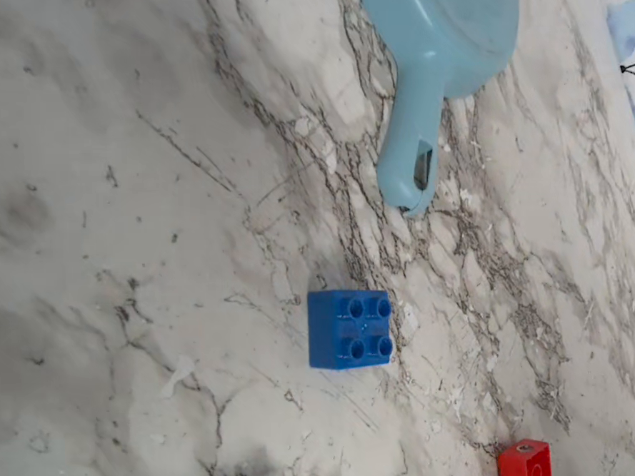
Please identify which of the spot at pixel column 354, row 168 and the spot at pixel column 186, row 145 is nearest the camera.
The spot at pixel column 186, row 145 is nearer.
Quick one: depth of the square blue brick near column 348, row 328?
Close to 7.9 in.
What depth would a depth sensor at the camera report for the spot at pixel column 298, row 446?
Maybe 7.9 in.
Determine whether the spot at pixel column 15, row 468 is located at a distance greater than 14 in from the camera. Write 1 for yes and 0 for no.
0
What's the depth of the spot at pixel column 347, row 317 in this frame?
It's about 7.8 in away.
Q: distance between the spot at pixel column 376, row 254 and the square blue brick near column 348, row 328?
~2.1 in
